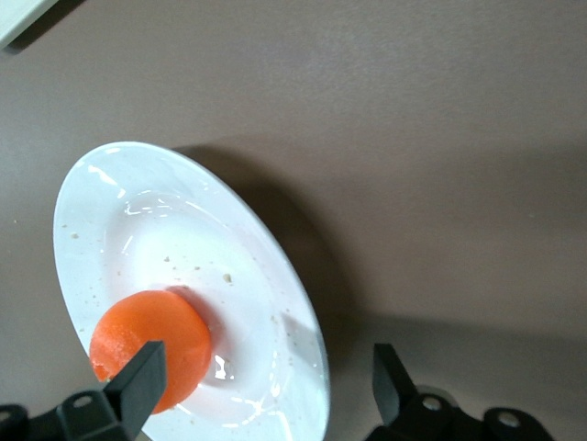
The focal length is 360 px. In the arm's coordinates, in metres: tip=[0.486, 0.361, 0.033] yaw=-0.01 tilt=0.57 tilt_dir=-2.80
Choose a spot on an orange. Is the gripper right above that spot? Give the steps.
Orange: pixel (148, 316)
Going straight down, the gripper lands at: (297, 326)
Offset right in the picture ~ -0.093 m
Offset up in the picture ~ -0.012 m, after correcting for the viewing angle (in raw pixels, the point is above the landing spot)
Picture right, in the arm's axes = (cos(yaw), sin(yaw)) = (cos(-0.01), sin(-0.01)) = (1.000, -0.010)
Picture up, in the arm's axes = (-sin(yaw), cos(yaw)) = (0.010, 1.000)
Move = offset right * picture right + offset up * picture up = -0.093 * (1.000, -0.010) + (-0.012) * (0.010, 1.000) = (-0.093, -0.011) m
Goal = tip + move = (0.486, 0.361) + (-0.093, -0.011) = (0.393, 0.350) m
Distance to move = sqrt((-0.093)**2 + (-0.011)**2) = 0.094 m
Lined up (within 0.02 m)? 0.094 >= 0.02, so no
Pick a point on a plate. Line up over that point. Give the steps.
Plate: pixel (145, 220)
Going straight down, the gripper lands at: (297, 326)
Offset right in the picture ~ -0.123 m
Offset up in the picture ~ 0.037 m
Picture right, in the arm's axes = (cos(yaw), sin(yaw)) = (cos(-0.01), sin(-0.01)) = (1.000, -0.010)
Picture up, in the arm's axes = (-sin(yaw), cos(yaw)) = (0.010, 1.000)
Move = offset right * picture right + offset up * picture up = -0.123 * (1.000, -0.010) + 0.037 * (0.010, 1.000) = (-0.123, 0.038) m
Goal = tip + move = (0.486, 0.361) + (-0.123, 0.038) = (0.363, 0.399) m
Distance to move = sqrt((-0.123)**2 + 0.038**2) = 0.129 m
Lined up before moving (within 0.02 m)? 0.129 >= 0.02, so no
